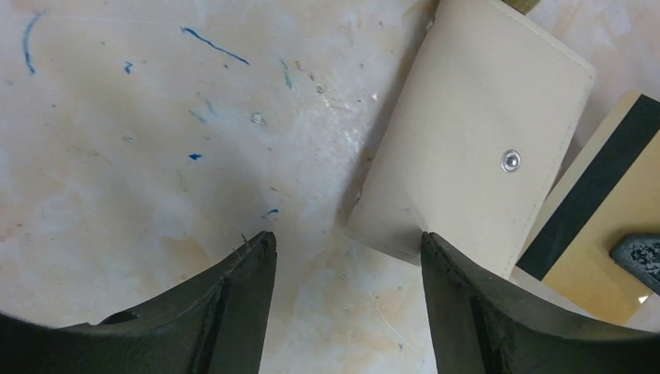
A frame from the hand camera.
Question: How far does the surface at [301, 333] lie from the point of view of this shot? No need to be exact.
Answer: 163 millimeters

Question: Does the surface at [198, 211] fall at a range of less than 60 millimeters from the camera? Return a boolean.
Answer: false

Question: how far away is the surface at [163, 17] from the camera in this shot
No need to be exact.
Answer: 136 millimeters

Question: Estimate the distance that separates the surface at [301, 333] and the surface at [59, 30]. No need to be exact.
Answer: 136 millimeters

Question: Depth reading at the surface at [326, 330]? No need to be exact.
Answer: 166 millimeters

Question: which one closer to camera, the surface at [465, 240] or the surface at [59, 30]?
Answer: the surface at [59, 30]

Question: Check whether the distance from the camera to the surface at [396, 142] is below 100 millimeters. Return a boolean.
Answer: false

